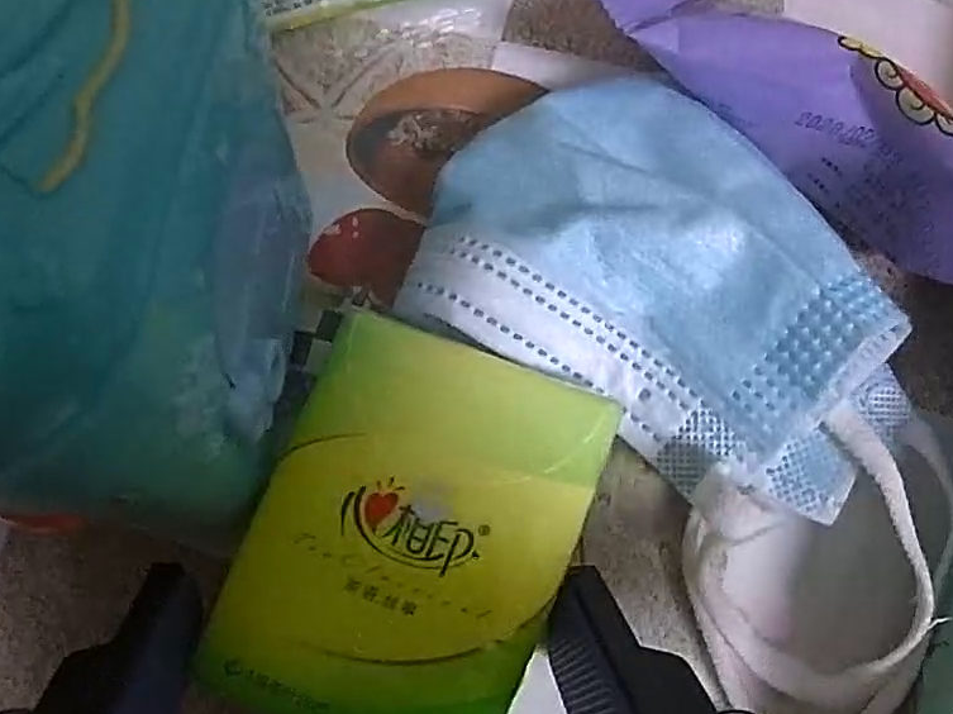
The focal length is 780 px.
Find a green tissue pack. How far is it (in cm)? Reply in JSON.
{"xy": [404, 553], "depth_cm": 10.7}
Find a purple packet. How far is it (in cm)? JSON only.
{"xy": [861, 136], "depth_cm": 11.4}
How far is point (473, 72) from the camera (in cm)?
16.0
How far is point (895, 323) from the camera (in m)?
0.100
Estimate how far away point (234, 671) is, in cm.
10.6
